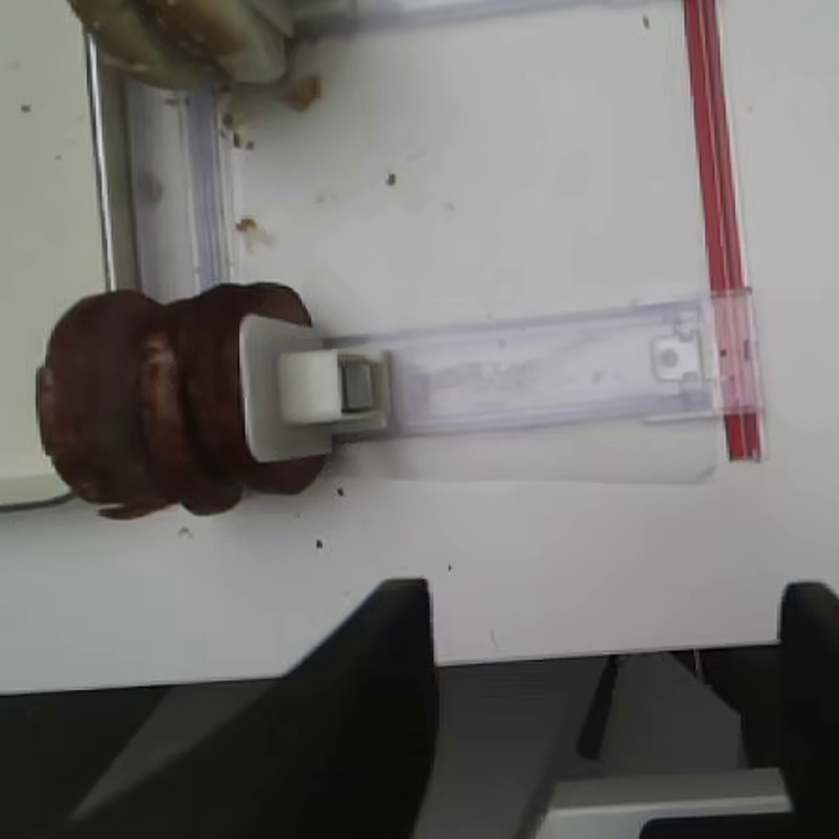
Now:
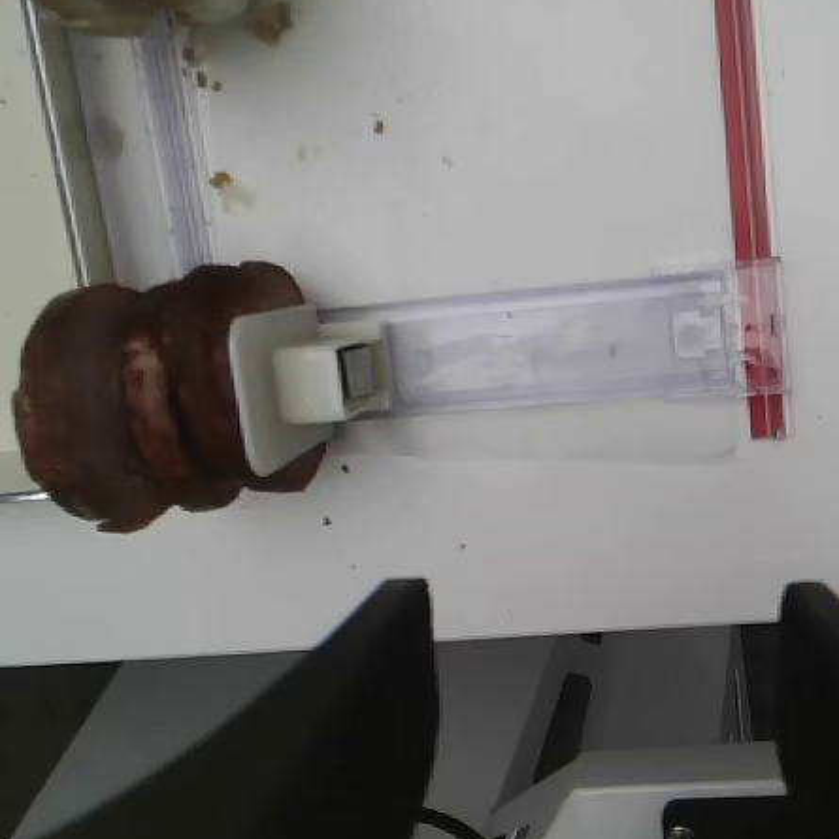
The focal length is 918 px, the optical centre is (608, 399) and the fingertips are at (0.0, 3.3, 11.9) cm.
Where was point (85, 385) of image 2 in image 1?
[104, 370]
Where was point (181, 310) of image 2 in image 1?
[198, 317]
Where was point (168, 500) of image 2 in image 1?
[171, 496]
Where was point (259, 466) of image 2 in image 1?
[259, 453]
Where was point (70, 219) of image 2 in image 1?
[107, 250]
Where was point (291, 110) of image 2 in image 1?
[314, 165]
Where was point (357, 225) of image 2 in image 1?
[365, 263]
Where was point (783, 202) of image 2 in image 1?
[752, 238]
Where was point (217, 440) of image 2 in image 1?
[220, 428]
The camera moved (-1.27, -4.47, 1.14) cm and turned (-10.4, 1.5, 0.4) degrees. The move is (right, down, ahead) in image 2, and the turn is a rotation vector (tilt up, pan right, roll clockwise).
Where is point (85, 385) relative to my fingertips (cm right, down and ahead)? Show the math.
In image 1: (104, 370)
Lens distortion: small
Without the rotation = (104, 370) rotated by (10.4, -1.5, -0.4) degrees = (60, 202)
Disparity in y = 202 - 385 = -183 px
Pixels from centre = 202 - 399 = -197 px
Depth = (focal length * move down - pixels from centre * move ahead) / disparity = (918 * (-4.47) - (-197) * 1.14) / (-183) = (-4103.46 - (-224.58)) / (-183) = -3878.88 / (-183) = 21.2 cm
Right of the camera ≈ -11.9 cm
Down from the camera ≈ -0.3 cm
From the fingertips = (right, down, depth) - fingertips = (-11.9, -0.3, 21.2) - (0.0, 3.3, 11.9) = (-11.9, -3.6, 9.3) cm
Is that point where the fingertips would close? no
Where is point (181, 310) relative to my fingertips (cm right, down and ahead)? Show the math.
In image 1: (198, 317)
Lens distortion: small
Without the rotation = (198, 317) rotated by (10.4, -1.5, -0.4) degrees = (153, 145)
Disparity in y = 145 - 310 = -165 px
Pixels from centre = 145 - 399 = -254 px
Depth = (focal length * move down - pixels from centre * move ahead) / disparity = (918 * (-4.47) - (-254) * 1.14) / (-165) = (-4103.46 - (-289.56)) / (-165) = -3813.9 / (-165) = 23.1 cm
Right of the camera ≈ -10.6 cm
Down from the camera ≈ -2.2 cm
From the fingertips = (right, down, depth) - fingertips = (-10.6, -2.2, 23.1) - (0.0, 3.3, 11.9) = (-10.6, -5.5, 11.2) cm
Is that point where the fingertips would close? no
